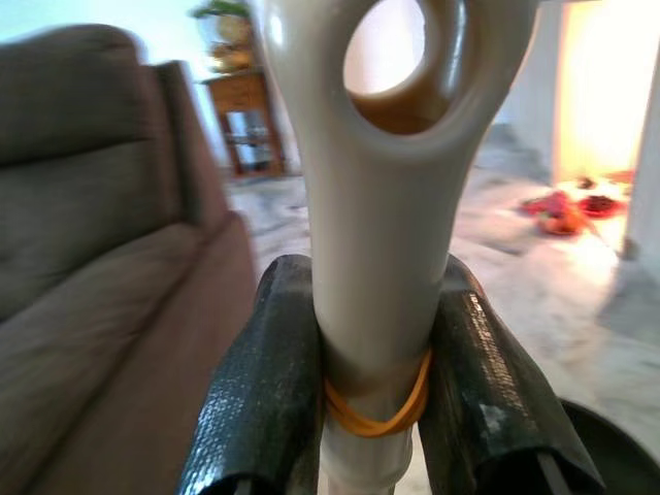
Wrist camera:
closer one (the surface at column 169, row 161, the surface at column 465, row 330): The surface at column 465, row 330.
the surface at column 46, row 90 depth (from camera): 78.5 centimeters.
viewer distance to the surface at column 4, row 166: 84.0 centimeters.
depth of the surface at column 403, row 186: 6.8 centimeters.
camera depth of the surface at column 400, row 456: 8.7 centimeters.
